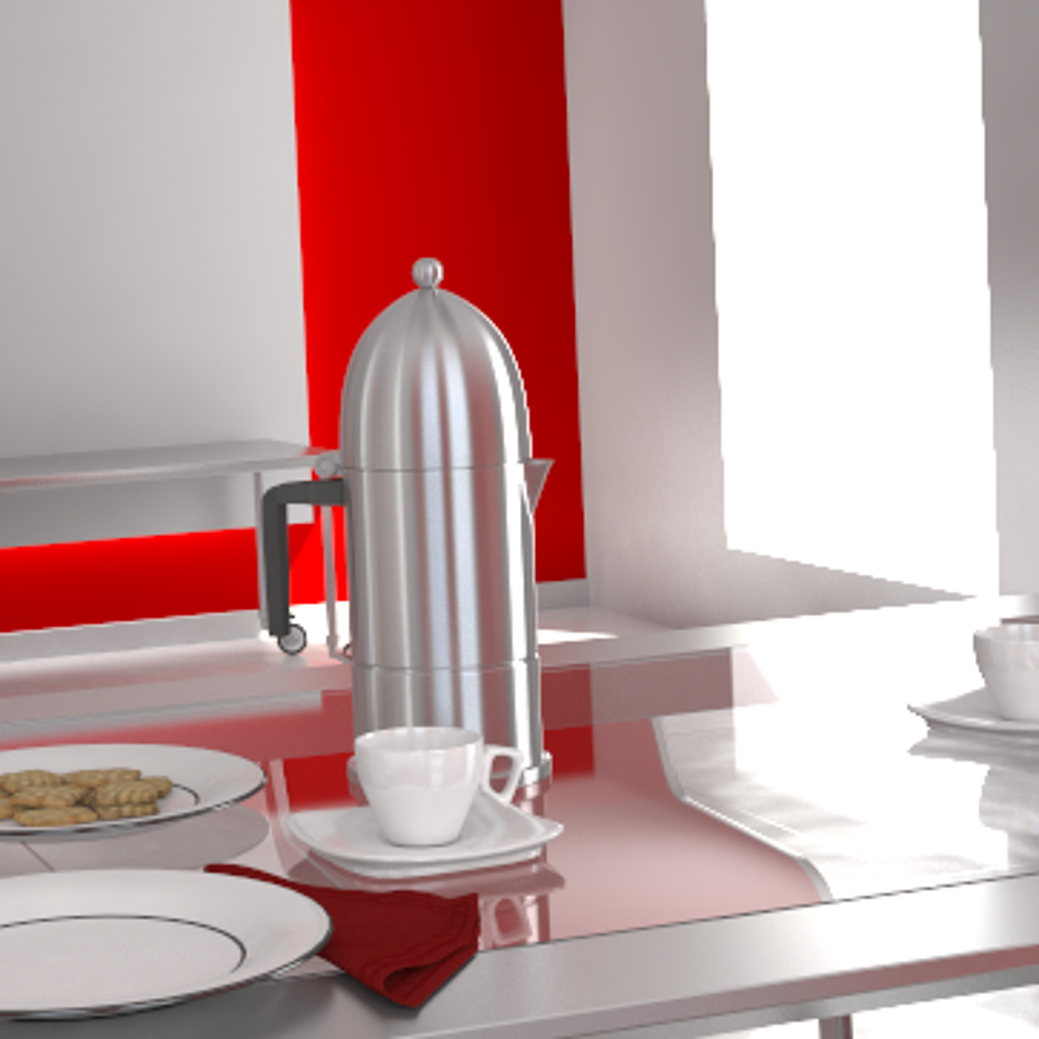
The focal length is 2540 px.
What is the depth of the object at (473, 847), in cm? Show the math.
Edges: (305, 849), (560, 824)
Actual span: about 12.4 cm
Apparent span = sqrt((560 - 305)^2 + (849 - 824)^2) = 256 px
Depth = focal length * actual span / apparent span = 2540 * 12.4 / 256 = 123.0 cm
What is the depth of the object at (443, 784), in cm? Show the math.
Edges: (353, 768), (527, 768)
Actual span: about 8.4 cm
Apparent span = 527 - 353 = 174 px
Depth = focal length * actual span / apparent span = 2540 * 8.4 / 174 = 122.6 cm
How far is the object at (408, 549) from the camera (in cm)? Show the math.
Edges: (418, 260), (418, 725)
Actual span: about 25.7 cm
Apparent span = 725 - 260 = 465 px
Depth = focal length * actual span / apparent span = 2540 * 25.7 / 465 = 140.4 cm
